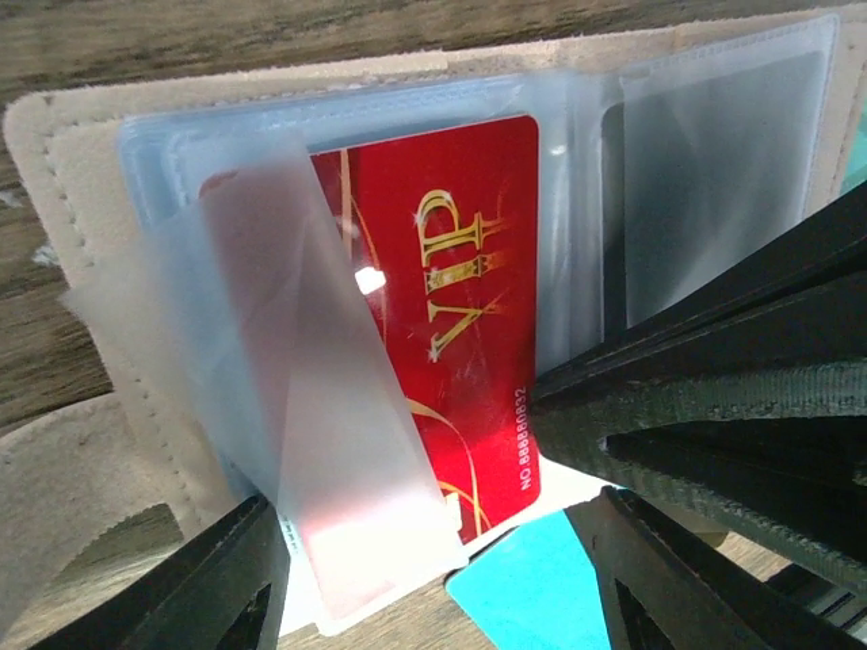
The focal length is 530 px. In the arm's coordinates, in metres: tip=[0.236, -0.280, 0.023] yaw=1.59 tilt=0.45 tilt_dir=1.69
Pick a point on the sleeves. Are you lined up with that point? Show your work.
Sleeves: at (325, 447)
Spot straight below the gripper: (416, 485)
Error right in the picture ≈ -0.018 m
Error up in the picture ≈ 0.014 m
Picture right, in the arm's axes = (cos(yaw), sin(yaw)) = (cos(1.59), sin(1.59)) = (-0.019, 1.000)
Picture up, in the arm's axes = (-sin(yaw), cos(yaw)) = (-1.000, -0.019)
Move = error right * picture right + error up * picture up = -0.018 * (-0.019, 1.000) + 0.014 * (-1.000, -0.019) = (-0.014, -0.018) m
Goal = tip + move = (0.236, -0.280) + (-0.014, -0.018) = (0.222, -0.298) m
Distance to move = sqrt((-0.014)^2 + (-0.018)^2) = 0.023 m
Lined up (within 0.02 m)? 0.023 >= 0.02, so no
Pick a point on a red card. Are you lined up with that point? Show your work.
Red card: at (461, 271)
Spot straight below the gripper: (416, 485)
Error right in the picture ≈ 0.010 m
Error up in the picture ≈ 0.043 m
Picture right, in the arm's axes = (cos(yaw), sin(yaw)) = (cos(1.59), sin(1.59)) = (-0.019, 1.000)
Picture up, in the arm's axes = (-sin(yaw), cos(yaw)) = (-1.000, -0.019)
Move = error right * picture right + error up * picture up = 0.010 * (-0.019, 1.000) + 0.043 * (-1.000, -0.019) = (-0.043, 0.009) m
Goal = tip + move = (0.236, -0.280) + (-0.043, 0.009) = (0.193, -0.271) m
Distance to move = sqrt((-0.043)^2 + 0.009^2) = 0.044 m
Lined up (within 0.02 m)? 0.044 >= 0.02, so no
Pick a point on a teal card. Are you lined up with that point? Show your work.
Teal card: at (535, 589)
Spot straight below the gripper: (416, 485)
Error right in the picture ≈ 0.037 m
Error up in the picture ≈ -0.054 m
Picture right, in the arm's axes = (cos(yaw), sin(yaw)) = (cos(1.59), sin(1.59)) = (-0.019, 1.000)
Picture up, in the arm's axes = (-sin(yaw), cos(yaw)) = (-1.000, -0.019)
Move = error right * picture right + error up * picture up = 0.037 * (-0.019, 1.000) + (-0.054) * (-1.000, -0.019) = (0.053, 0.038) m
Goal = tip + move = (0.236, -0.280) + (0.053, 0.038) = (0.289, -0.242) m
Distance to move = sqrt(0.053^2 + 0.038^2) = 0.065 m
Lined up (within 0.02 m)? 0.065 >= 0.02, so no
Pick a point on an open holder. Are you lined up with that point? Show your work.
Open holder: at (81, 163)
Spot straight below the gripper: (416, 485)
Error right in the picture ≈ -0.044 m
Error up in the picture ≈ 0.063 m
Picture right, in the arm's axes = (cos(yaw), sin(yaw)) = (cos(1.59), sin(1.59)) = (-0.019, 1.000)
Picture up, in the arm's axes = (-sin(yaw), cos(yaw)) = (-1.000, -0.019)
Move = error right * picture right + error up * picture up = -0.044 * (-0.019, 1.000) + 0.063 * (-1.000, -0.019) = (-0.062, -0.045) m
Goal = tip + move = (0.236, -0.280) + (-0.062, -0.045) = (0.174, -0.325) m
Distance to move = sqrt((-0.062)^2 + (-0.045)^2) = 0.077 m
Lined up (within 0.02 m)? 0.077 >= 0.02, so no
